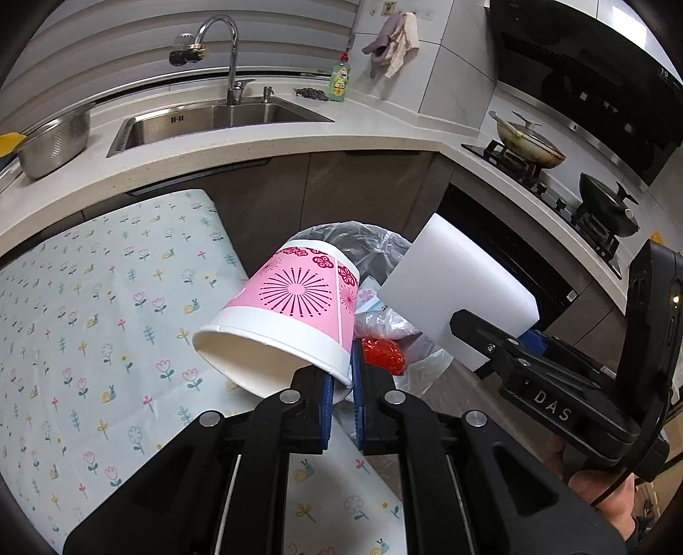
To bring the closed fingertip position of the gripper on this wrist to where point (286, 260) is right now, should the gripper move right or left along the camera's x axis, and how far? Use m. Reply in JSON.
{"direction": "left", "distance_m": 0.028}

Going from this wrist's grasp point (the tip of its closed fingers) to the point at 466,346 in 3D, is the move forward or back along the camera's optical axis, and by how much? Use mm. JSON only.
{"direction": "forward", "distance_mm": 44}

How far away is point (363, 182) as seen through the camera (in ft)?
2.37

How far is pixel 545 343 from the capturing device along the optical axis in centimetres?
15.0

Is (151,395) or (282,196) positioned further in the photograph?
(282,196)

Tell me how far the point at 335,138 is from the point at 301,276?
52.1cm

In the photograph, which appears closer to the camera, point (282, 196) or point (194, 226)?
point (194, 226)

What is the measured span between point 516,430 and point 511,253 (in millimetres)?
843

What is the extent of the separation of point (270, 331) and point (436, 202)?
3.090ft

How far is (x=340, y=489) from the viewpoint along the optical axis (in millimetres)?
159

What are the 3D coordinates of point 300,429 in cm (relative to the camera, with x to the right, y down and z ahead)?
(-1.2, 4.3, 6.6)

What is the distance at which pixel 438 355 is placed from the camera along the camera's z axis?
273 mm

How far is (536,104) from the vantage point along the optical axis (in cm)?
77.1

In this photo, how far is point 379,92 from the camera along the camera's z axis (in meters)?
0.88

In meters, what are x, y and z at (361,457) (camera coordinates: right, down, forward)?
(0.016, 0.152, 0.185)

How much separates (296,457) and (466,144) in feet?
3.73

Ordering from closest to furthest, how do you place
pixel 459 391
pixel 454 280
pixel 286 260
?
pixel 286 260 → pixel 454 280 → pixel 459 391

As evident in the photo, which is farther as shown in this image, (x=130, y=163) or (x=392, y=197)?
(x=392, y=197)

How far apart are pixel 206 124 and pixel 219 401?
2.925 ft

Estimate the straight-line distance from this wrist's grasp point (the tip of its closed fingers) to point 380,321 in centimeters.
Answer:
21.8

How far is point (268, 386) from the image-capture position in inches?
5.18

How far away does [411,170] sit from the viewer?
81.1 cm

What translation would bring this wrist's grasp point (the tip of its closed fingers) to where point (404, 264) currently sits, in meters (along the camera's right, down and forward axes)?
(0.041, -0.043, 0.041)

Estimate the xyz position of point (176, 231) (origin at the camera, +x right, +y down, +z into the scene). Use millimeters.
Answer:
(-236, -66, 317)

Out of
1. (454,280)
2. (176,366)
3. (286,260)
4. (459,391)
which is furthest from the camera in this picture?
(459,391)

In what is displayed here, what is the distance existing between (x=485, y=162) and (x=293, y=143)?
26.66 inches

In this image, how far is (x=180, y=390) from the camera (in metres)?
0.18
